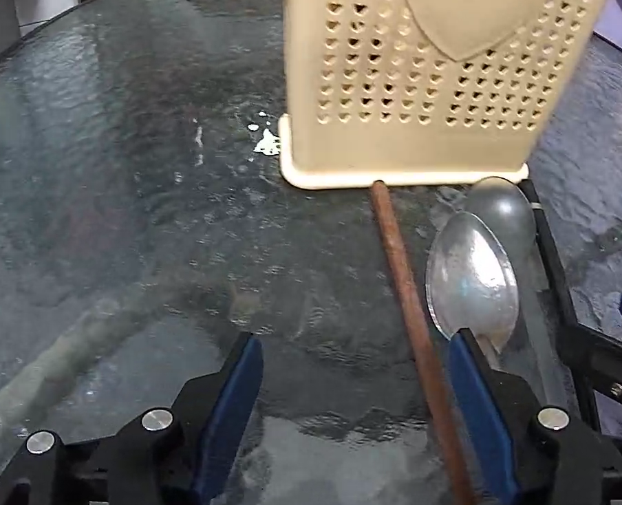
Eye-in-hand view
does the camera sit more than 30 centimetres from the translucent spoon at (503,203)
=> No
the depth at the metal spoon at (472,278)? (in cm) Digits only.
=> 14.8
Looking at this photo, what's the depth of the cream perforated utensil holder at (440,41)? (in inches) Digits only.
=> 5.5
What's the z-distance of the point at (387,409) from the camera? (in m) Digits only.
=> 0.136
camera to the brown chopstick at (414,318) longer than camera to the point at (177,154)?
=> No
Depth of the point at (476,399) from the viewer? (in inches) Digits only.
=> 3.5
